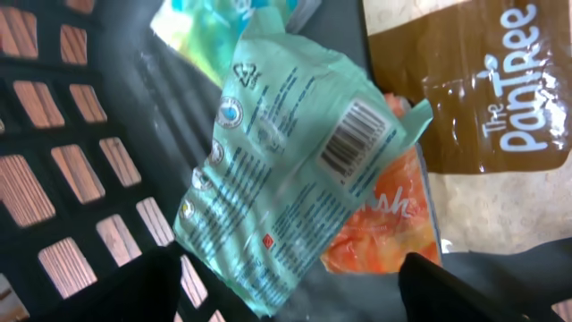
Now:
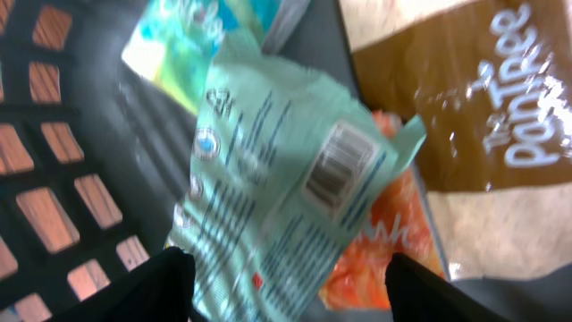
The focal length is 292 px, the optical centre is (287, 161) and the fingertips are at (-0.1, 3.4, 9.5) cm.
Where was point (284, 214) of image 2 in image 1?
[298, 180]
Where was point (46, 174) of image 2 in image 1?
[76, 133]
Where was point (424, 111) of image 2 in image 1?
[430, 97]
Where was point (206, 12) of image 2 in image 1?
out of view
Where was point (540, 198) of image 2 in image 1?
[527, 181]
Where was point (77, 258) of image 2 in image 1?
[103, 211]
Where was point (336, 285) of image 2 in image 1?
[337, 251]
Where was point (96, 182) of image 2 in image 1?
[118, 145]
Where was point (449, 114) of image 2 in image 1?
[453, 101]
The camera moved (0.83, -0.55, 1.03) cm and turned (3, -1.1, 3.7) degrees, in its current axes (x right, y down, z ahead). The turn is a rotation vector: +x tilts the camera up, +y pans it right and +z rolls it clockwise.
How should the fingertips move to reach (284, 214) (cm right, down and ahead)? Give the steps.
Match in image 1: (298, 180)
Lens distortion: small
Without the rotation = (298, 180) rotated by (-3, 1.1, -3.7) degrees = (305, 194)
Shift in x = 305 - 284 = 21 px
Pixels from centre = 305 - 287 = 18 px
Depth = (focal length * move right - pixels from centre * move ahead) / shift = (292 * 0.83 - 18 * 1.03) / 21 = (242.36 - 18.54) / 21 = 223.82 / 21 = 10.7 cm
Right of the camera = (x - centre x) * depth / focal length = (284 - 287) * 10.7 / 292 = -0.1 cm
Down from the camera = (y - centre y) * depth / focal length = (214 - 161) * 10.7 / 292 = 1.9 cm
From the fingertips = (right, down, depth) - fingertips = (-0.1, 1.9, 10.7) - (-0.1, 3.4, 9.5) = (0.0, -1.5, 1.2) cm
Is that point where the fingertips would close? no
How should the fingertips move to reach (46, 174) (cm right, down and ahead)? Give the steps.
Match in image 1: (76, 133)
Lens distortion: small
Without the rotation = (76, 133) rotated by (-3, 1.1, -3.7) degrees = (84, 162)
Shift in x = 84 - 46 = 38 px
Pixels from centre = 84 - 287 = -203 px
Depth = (focal length * move right - pixels from centre * move ahead) / shift = (292 * 0.83 - (-203) * 1.03) / 38 = (242.36 - (-209.09)) / 38 = 451.45 / 38 = 11.9 cm
Right of the camera ≈ -10.0 cm
Down from the camera ≈ 0.5 cm
From the fingertips = (right, down, depth) - fingertips = (-10.0, 0.5, 11.9) - (-0.1, 3.4, 9.5) = (-9.9, -2.9, 2.4) cm
Is that point where the fingertips would close? no
